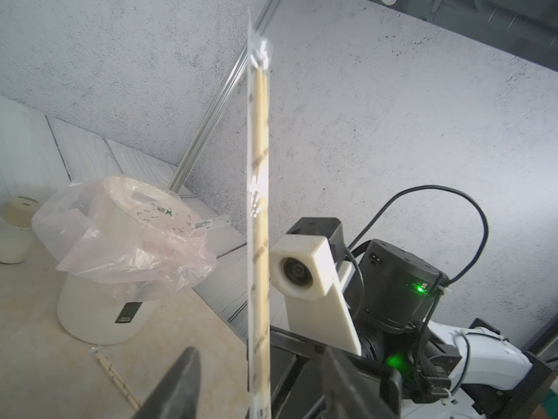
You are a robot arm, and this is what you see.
Is the packaging at (120,234) found on the right side of the jaws from the camera's view? True or false?
false
Guess how far the packaging at (120,234) is from the lens. Report lengths in mm. No need to be exact.
335 millimeters
